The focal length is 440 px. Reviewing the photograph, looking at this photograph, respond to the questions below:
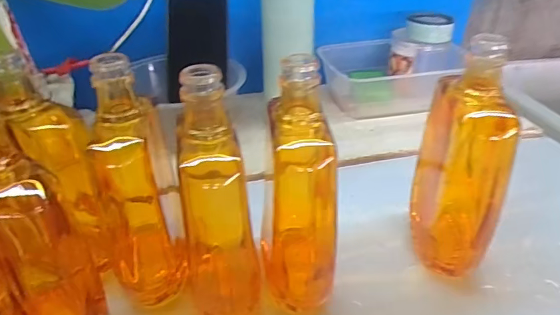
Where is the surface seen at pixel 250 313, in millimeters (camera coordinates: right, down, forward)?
(-25, 129, 363)

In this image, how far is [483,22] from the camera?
714 mm

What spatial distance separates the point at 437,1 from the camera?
691mm

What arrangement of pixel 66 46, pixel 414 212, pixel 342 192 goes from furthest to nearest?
pixel 66 46
pixel 342 192
pixel 414 212

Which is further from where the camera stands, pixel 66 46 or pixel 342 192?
pixel 66 46

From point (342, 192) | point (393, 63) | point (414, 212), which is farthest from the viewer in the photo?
point (393, 63)

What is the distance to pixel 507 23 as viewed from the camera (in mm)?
735

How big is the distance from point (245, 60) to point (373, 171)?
0.23 metres

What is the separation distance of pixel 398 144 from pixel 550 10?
42.3 centimetres

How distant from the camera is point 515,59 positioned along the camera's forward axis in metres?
0.78

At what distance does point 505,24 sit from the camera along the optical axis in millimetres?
736

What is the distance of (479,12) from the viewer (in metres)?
0.70

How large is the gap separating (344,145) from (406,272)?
0.21 metres

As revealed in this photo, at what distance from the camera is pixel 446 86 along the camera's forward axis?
35.8cm

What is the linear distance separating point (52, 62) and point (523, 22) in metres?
0.73

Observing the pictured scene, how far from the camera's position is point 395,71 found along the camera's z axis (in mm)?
645

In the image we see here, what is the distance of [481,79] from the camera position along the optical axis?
32.3 centimetres

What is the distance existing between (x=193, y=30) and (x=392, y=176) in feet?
0.98

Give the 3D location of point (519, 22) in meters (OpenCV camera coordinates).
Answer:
(0.407, -0.229, 0.742)

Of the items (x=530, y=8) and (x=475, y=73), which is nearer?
(x=475, y=73)

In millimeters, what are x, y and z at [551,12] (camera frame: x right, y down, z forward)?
(462, -246, 742)

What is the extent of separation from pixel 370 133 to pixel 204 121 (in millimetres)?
342

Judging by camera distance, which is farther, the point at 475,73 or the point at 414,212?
the point at 414,212
